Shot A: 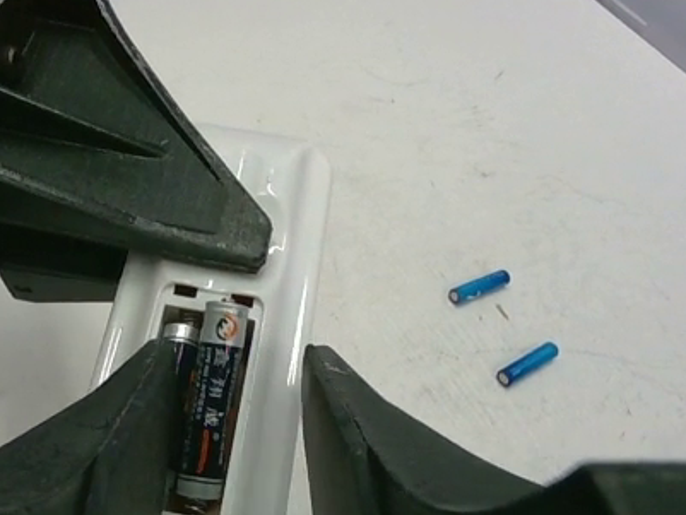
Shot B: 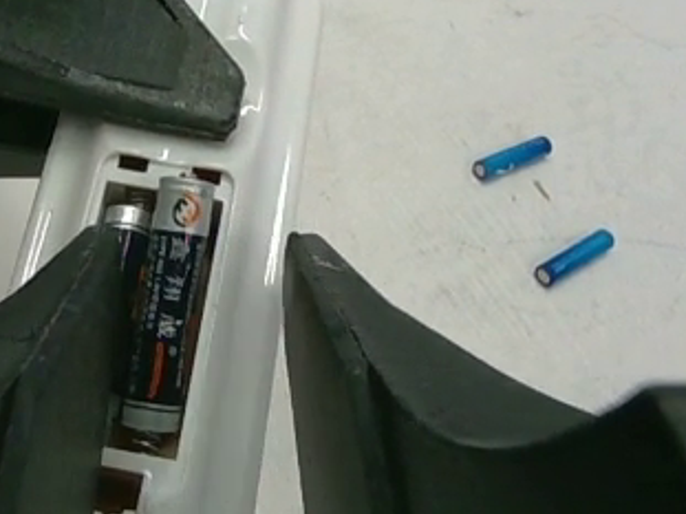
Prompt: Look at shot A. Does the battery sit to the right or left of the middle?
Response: left

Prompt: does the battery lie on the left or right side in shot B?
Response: left

